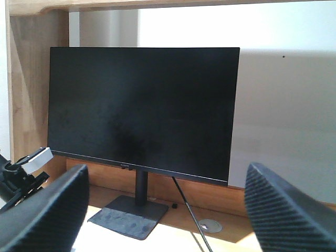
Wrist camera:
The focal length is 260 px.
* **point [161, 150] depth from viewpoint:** 66 cm.
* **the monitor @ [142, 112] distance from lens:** 67 cm.
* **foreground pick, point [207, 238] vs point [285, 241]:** Point [285, 241].
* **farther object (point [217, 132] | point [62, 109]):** Point [62, 109].
